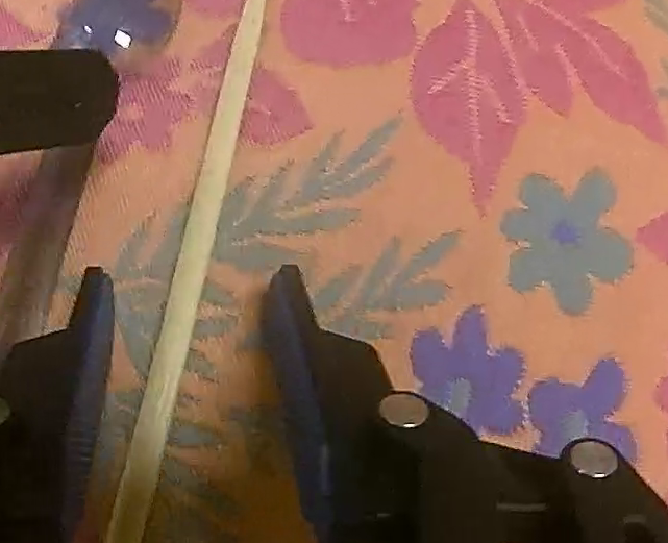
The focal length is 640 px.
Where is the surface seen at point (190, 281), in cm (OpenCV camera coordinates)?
(-3.0, 0.2, 13.2)

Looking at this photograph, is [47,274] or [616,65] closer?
[47,274]

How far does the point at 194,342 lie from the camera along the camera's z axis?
12.8cm

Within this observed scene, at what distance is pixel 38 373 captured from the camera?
8.7 cm

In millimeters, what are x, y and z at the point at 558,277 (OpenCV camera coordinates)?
(51, 3, 139)

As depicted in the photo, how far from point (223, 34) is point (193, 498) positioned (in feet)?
0.373

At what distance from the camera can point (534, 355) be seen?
5.21 inches

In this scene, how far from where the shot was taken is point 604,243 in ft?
0.469

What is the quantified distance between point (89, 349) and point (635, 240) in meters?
0.123

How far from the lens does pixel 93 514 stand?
0.371 ft

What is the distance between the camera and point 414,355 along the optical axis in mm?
131

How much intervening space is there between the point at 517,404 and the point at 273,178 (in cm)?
7.3

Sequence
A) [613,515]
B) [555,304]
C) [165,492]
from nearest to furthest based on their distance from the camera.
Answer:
[613,515]
[165,492]
[555,304]

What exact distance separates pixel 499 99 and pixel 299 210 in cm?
6.0

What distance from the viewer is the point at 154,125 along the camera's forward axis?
0.146 metres

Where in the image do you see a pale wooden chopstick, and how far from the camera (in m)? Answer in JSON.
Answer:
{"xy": [187, 293], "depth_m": 0.131}

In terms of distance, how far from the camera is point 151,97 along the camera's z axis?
5.85 inches

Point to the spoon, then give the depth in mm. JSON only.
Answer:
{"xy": [119, 16], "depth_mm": 158}

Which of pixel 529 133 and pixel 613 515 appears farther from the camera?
pixel 529 133
